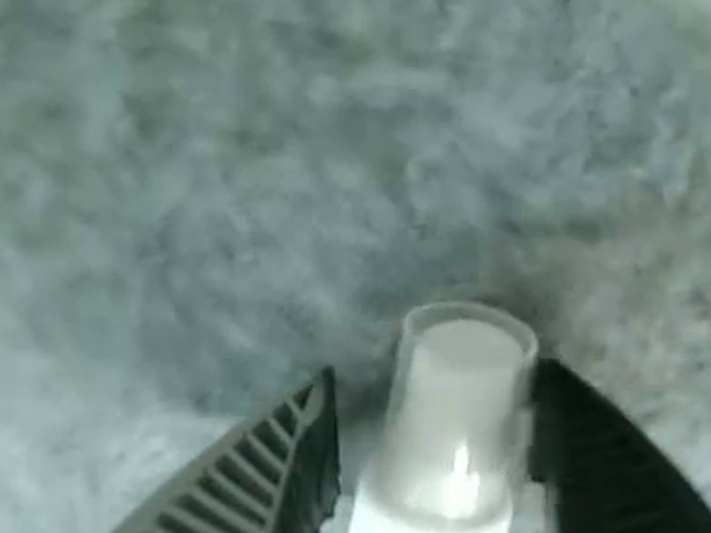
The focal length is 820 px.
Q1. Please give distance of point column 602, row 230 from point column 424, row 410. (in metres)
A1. They're about 0.040 metres apart.

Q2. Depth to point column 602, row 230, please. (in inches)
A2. Looks like 5.0 inches.

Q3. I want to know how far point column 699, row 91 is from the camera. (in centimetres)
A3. About 11.9 centimetres from the camera.

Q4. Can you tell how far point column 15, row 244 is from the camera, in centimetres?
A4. Roughly 12.8 centimetres from the viewpoint.

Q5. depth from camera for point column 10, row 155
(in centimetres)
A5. Approximately 12.3 centimetres.

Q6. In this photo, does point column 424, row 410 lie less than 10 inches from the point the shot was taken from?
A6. Yes

